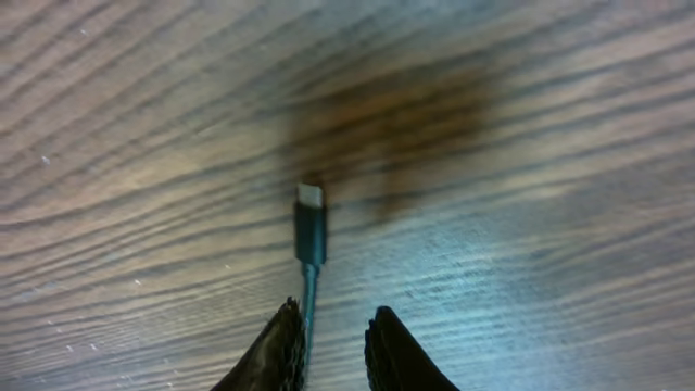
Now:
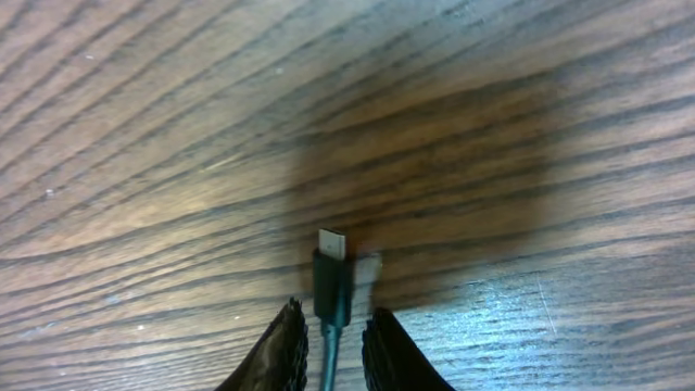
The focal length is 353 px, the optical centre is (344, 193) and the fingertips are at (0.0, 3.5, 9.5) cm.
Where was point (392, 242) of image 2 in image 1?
[360, 193]
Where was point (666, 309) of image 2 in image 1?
[570, 238]
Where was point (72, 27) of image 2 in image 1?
[66, 4]
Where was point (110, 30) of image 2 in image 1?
[104, 8]
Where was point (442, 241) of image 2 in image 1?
[401, 192]
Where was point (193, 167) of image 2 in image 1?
[186, 133]
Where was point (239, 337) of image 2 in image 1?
[229, 284]
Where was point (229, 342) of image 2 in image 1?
[220, 289]
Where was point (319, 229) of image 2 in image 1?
[299, 184]
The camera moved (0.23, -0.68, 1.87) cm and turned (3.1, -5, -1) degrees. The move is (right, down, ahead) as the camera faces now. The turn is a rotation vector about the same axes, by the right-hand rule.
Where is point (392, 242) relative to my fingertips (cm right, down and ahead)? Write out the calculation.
Match in image 1: (360, 193)
Lens distortion: small
With the camera's turn undone = (360, 193) rotated by (-3.1, 5, 1) degrees = (391, 213)
Shift in y = 213 - 242 = -29 px
Pixels from centre = 213 - 193 = 20 px
Depth = (focal length · move down - pixels from centre · move ahead) / shift = (353 · (-0.68) - 20 · 1.87) / (-29) = (-240.04 - 37.4) / (-29) = -277.44 / (-29) = 9.6 cm
Right of the camera = (x - centre x) · depth / focal length = (392 - 344) · 9.6 / 353 = 1.3 cm
Down from the camera = (y - centre y) · depth / focal length = (242 - 193) · 9.6 / 353 = 1.3 cm
From the fingertips = (right, down, depth) - fingertips = (1.3, 1.3, 9.6) - (0.0, 3.5, 9.5) = (1.3, -2.2, 0.1) cm
Between the fingers? no
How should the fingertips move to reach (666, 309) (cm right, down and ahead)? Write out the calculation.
Match in image 1: (570, 238)
Lens distortion: small
With the camera's turn undone = (570, 238) rotated by (-3.1, 5, 1) degrees = (617, 266)
Shift in x = 617 - 666 = -49 px
Pixels from centre = 617 - 344 = 273 px
Depth = (focal length · move right - pixels from centre · move ahead) / shift = (353 · 0.23 - 273 · 1.87) / (-49) = (81.19 - 510.51) / (-49) = -429.32 / (-49) = 8.8 cm
Right of the camera = (x - centre x) · depth / focal length = (666 - 344) · 8.8 / 353 = 8.0 cm
Down from the camera = (y - centre y) · depth / focal length = (309 - 193) · 8.8 / 353 = 2.9 cm
From the fingertips = (right, down, depth) - fingertips = (8.0, 2.9, 8.8) - (0.0, 3.5, 9.5) = (8.0, -0.6, -0.7) cm
Between the fingers? no
